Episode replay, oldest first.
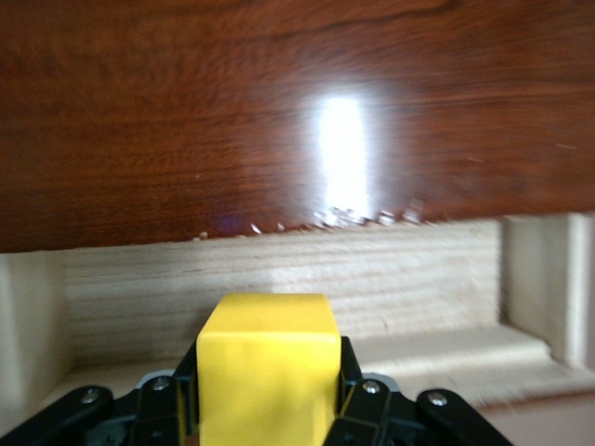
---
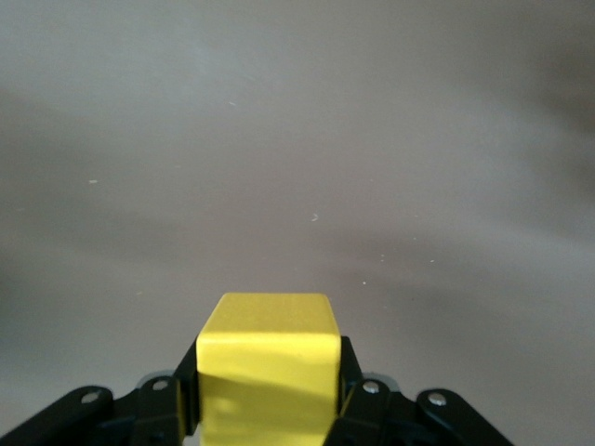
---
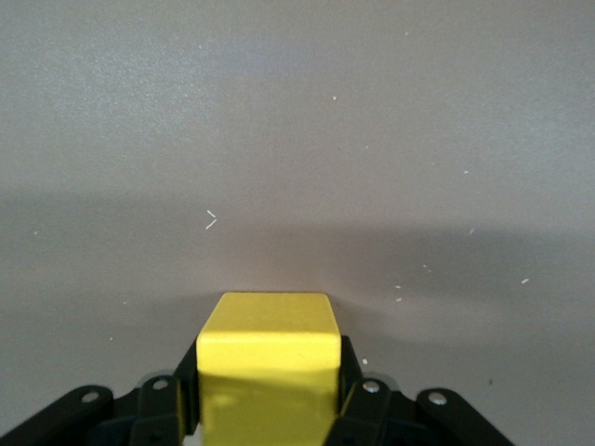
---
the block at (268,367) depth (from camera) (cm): 12.9
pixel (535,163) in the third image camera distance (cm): 15.8
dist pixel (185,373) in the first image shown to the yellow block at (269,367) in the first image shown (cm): 3.0
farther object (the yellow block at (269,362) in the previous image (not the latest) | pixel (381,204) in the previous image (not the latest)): pixel (381,204) in the previous image (not the latest)
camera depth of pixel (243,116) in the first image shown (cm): 14.3
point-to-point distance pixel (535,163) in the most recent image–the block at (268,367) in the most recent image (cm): 14.3
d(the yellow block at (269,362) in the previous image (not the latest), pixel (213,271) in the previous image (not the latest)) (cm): 33.0
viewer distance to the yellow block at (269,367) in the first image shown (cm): 12.8
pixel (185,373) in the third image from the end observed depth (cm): 12.7
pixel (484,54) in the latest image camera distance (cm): 15.1
